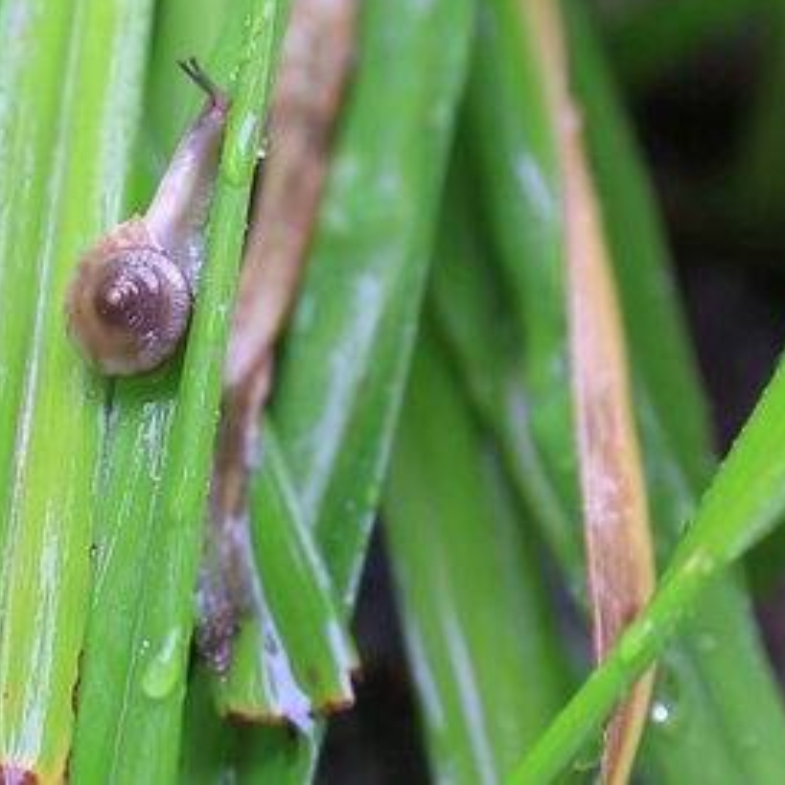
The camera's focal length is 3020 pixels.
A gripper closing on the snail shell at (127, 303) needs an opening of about 1.2 cm.
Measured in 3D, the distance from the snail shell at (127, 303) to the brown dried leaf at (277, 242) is 4.3 cm.
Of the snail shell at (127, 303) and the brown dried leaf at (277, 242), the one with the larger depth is the brown dried leaf.
